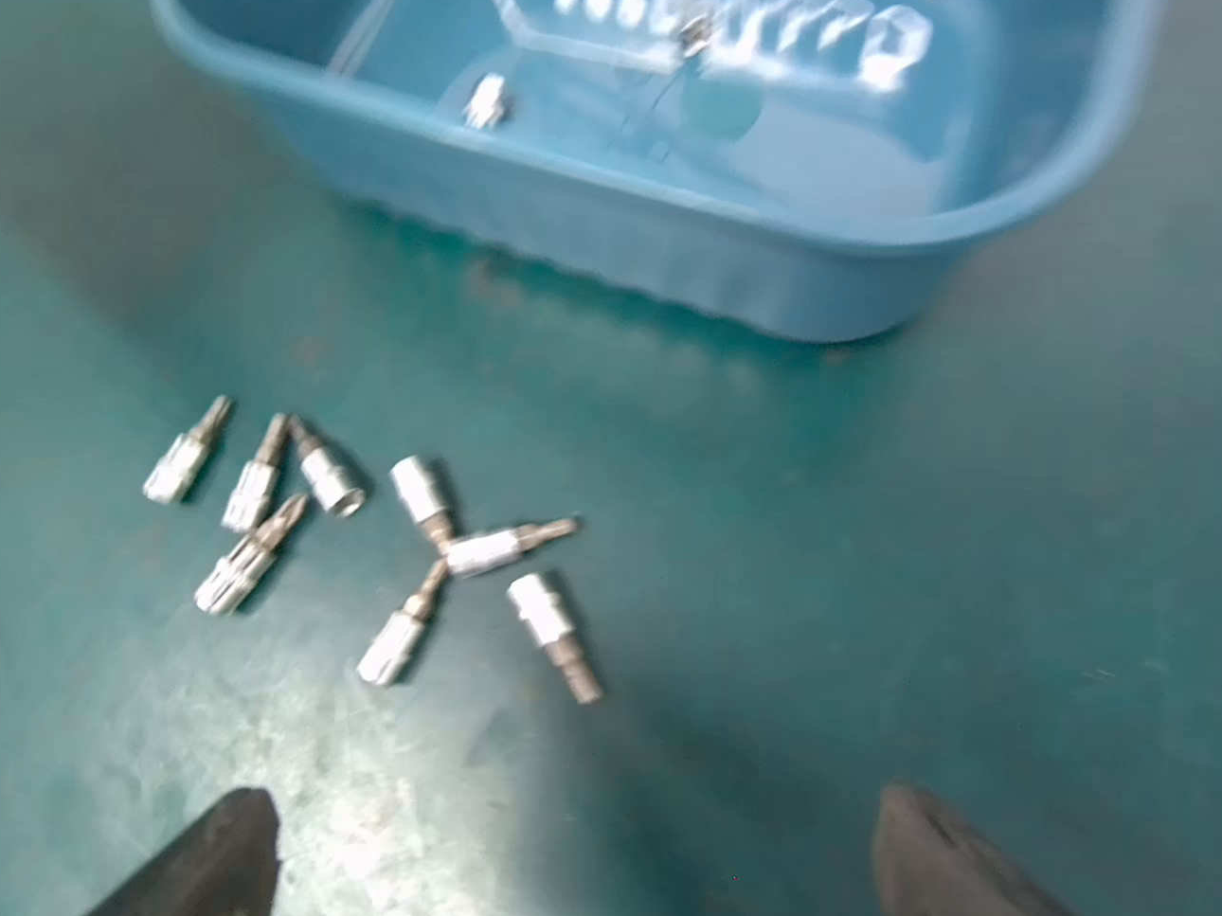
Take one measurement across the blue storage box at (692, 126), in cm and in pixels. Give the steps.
Physical span ≈ 20.3 cm
Opposite edges: (277, 126), (1123, 126)
Span in the image = 1123 - 277 = 846 px
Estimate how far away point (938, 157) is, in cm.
20.8
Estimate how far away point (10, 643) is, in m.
0.19
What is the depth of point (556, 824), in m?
0.16
